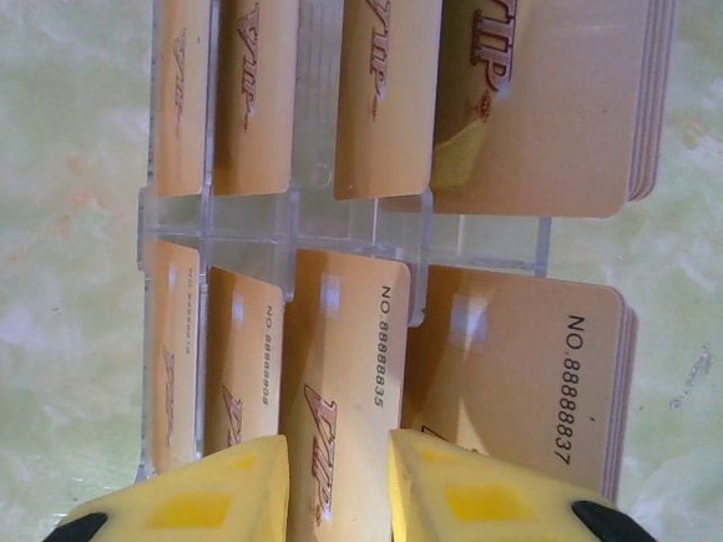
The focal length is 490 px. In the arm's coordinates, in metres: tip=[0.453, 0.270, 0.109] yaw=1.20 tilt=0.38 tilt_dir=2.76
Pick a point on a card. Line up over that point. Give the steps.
Card: at (344, 339)
Where the gripper would land: (335, 423)
Gap right in the picture ≈ 0.002 m
Gap up in the picture ≈ 0.019 m
Picture right, in the arm's axes = (cos(yaw), sin(yaw)) = (cos(1.20), sin(1.20)) = (0.362, 0.932)
Picture up, in the arm's axes = (-sin(yaw), cos(yaw)) = (-0.932, 0.362)
Move = gap right × picture right + gap up × picture up = 0.002 × (0.362, 0.932) + 0.019 × (-0.932, 0.362) = (-0.017, 0.009) m
New position = tip + move = (0.453, 0.270) + (-0.017, 0.009) = (0.436, 0.279) m
Distance to move = √((-0.017)² + 0.009²) = 0.019 m
Lined up to begin with (within 0.02 m)? 0.019 < 0.02, so yes
